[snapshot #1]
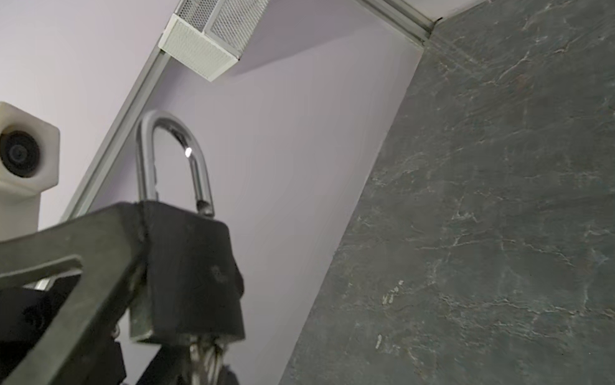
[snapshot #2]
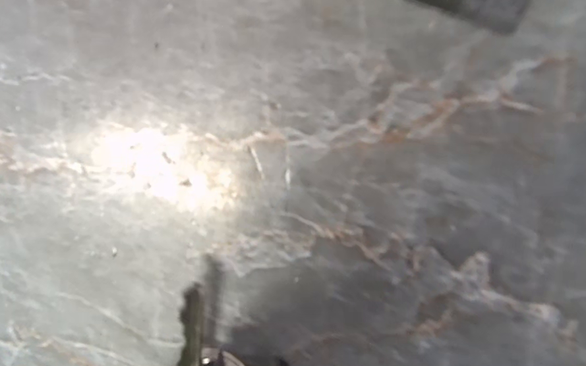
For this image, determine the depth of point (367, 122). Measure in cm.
7.8
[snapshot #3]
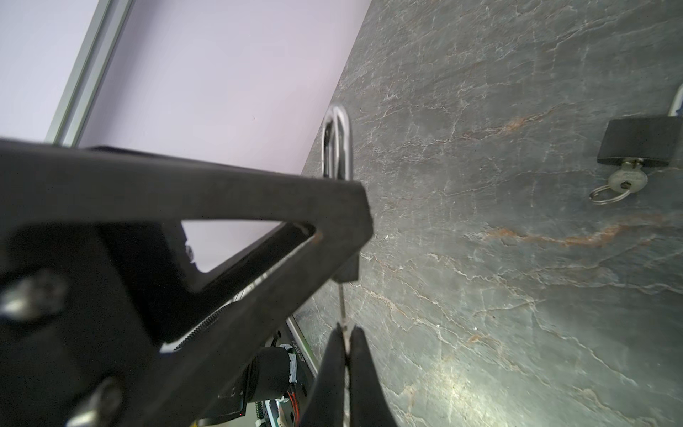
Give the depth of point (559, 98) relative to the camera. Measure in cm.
20.8
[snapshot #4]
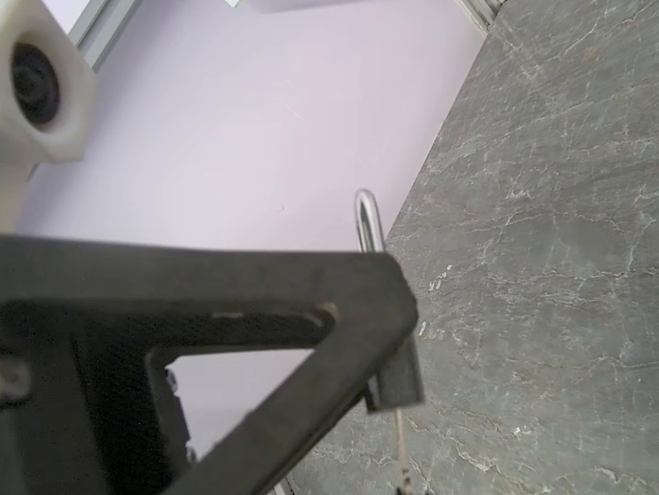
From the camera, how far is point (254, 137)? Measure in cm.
58.4
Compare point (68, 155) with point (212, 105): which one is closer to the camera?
point (68, 155)
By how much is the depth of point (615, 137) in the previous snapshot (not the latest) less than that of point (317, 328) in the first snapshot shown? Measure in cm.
47.7
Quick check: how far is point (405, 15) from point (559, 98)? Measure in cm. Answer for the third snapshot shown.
33.1
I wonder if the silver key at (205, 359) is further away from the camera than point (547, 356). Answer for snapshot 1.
no
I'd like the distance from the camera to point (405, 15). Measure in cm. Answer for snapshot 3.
43.0
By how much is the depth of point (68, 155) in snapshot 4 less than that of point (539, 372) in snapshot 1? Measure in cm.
25.1
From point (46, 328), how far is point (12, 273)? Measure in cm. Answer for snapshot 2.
1.6
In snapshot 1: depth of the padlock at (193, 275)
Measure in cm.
9.6
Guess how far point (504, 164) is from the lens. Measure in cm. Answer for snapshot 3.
22.7
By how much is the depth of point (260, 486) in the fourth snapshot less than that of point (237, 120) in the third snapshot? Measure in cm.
45.8
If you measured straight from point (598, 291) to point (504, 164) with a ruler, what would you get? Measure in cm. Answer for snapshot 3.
11.4
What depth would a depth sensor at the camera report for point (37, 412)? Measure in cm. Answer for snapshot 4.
7.0
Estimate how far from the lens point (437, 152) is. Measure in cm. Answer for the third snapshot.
28.9
